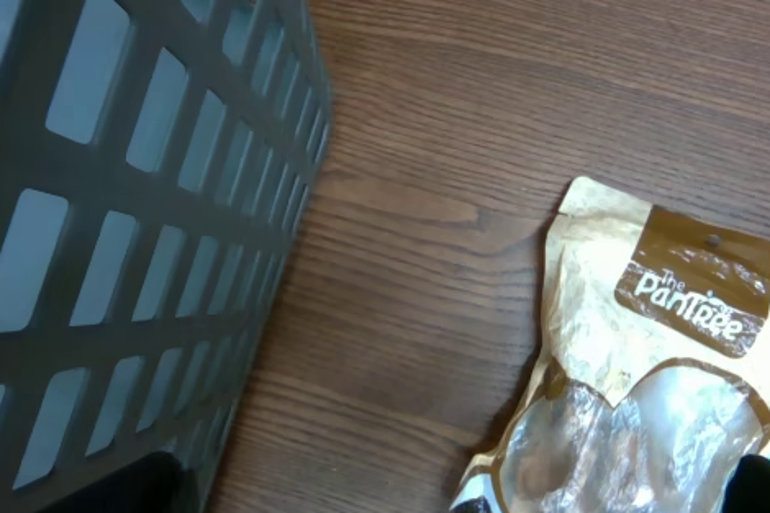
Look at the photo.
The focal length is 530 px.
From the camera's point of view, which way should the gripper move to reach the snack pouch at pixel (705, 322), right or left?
Right
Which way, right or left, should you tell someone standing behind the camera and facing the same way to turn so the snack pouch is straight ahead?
Right
